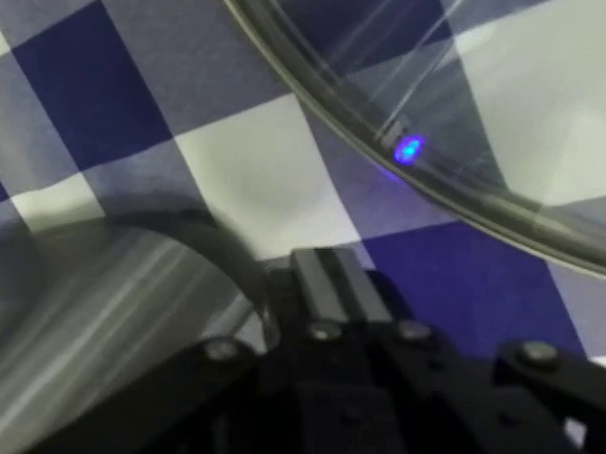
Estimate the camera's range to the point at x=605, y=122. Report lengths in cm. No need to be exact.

About 17 centimeters.

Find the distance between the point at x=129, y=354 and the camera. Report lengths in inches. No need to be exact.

About 7 inches.

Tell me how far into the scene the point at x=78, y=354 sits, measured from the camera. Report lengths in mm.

About 169 millimeters.

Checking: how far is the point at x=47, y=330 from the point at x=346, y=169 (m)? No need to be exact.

About 0.09 meters.

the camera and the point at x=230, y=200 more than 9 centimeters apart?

Yes.

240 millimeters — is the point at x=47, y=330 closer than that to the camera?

Yes.

